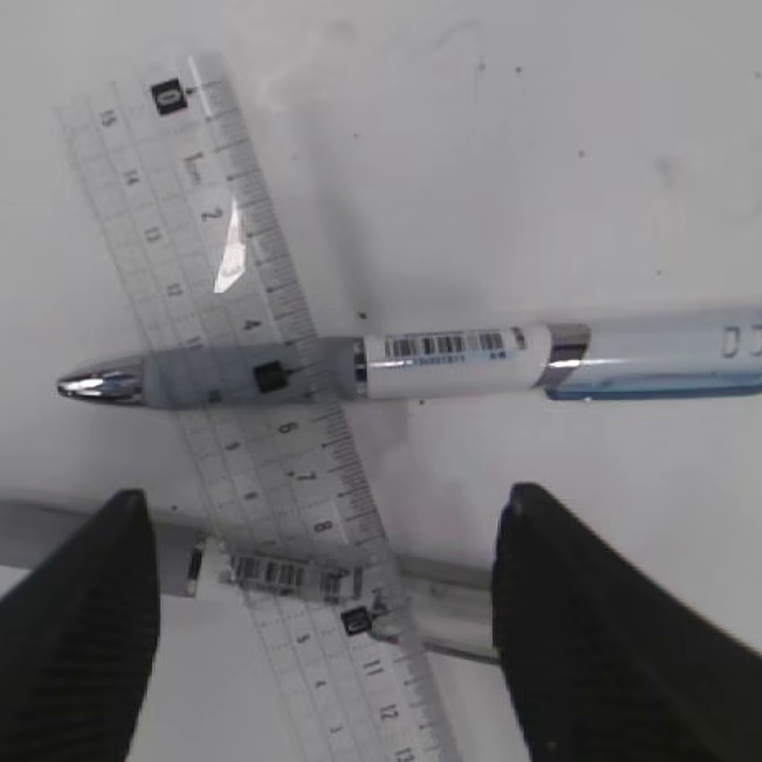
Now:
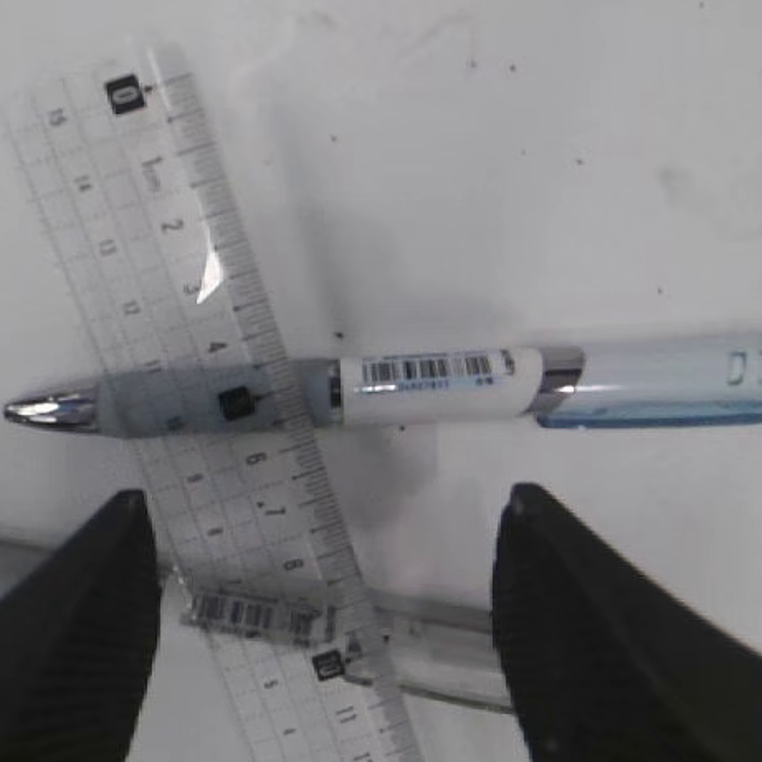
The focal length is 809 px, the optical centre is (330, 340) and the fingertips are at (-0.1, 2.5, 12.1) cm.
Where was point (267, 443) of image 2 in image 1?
[297, 414]
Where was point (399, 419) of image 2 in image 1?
[419, 392]
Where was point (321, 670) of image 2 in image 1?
[349, 625]
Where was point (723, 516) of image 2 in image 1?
[721, 484]
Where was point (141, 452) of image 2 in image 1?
[183, 422]
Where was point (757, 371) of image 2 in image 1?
[750, 344]
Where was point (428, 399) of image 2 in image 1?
[446, 373]
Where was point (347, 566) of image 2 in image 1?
[373, 527]
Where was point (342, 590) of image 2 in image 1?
[369, 550]
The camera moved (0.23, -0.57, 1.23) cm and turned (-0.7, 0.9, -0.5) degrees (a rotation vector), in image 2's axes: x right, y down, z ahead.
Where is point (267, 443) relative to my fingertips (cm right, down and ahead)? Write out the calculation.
Same point in image 1: (297, 414)
Lens distortion: small
Corrected for the turn = (297, 414) rotated by (0.7, -0.9, 0.5) degrees = (284, 404)
Disparity in y = 404 - 443 = -39 px
Pixels from centre = 404 - 340 = 64 px
Depth = (focal length * move down - pixels from centre * move ahead) / disparity = (809 * (-0.57) - 64 * 1.23) / (-39) = (-461.13 - 78.72) / (-39) = -539.85 / (-39) = 13.8 cm
Right of the camera = (x - centre x) * depth / focal length = (267 - 330) * 13.8 / 809 = -1.1 cm
Down from the camera = (y - centre y) * depth / focal length = (443 - 340) * 13.8 / 809 = 1.8 cm
From the fingertips = (right, down, depth) - fingertips = (-1.1, 1.8, 13.8) - (-0.1, 2.5, 12.1) = (-1.0, -0.7, 1.7) cm
If I closed now, would that point be between the fingertips? no
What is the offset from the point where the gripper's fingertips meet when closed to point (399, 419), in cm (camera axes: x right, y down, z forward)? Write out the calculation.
Same point in image 1: (419, 392)
Lens distortion: small
Corrected for the turn = (419, 392) rotated by (0.7, -0.9, 0.5) degrees = (406, 383)
Disparity in y = 383 - 419 = -36 px
Pixels from centre = 383 - 340 = 43 px
Depth = (focal length * move down - pixels from centre * move ahead) / disparity = (809 * (-0.57) - 43 * 1.23) / (-36) = (-461.13 - 52.89) / (-36) = -514.02 / (-36) = 14.3 cm
Right of the camera = (x - centre x) * depth / focal length = (399 - 330) * 14.3 / 809 = 1.2 cm
Down from the camera = (y - centre y) * depth / focal length = (419 - 340) * 14.3 / 809 = 1.4 cm
From the fingertips = (right, down, depth) - fingertips = (1.2, 1.4, 14.3) - (-0.1, 2.5, 12.1) = (1.3, -1.1, 2.2) cm
If I closed now, would that point be between the fingertips? no
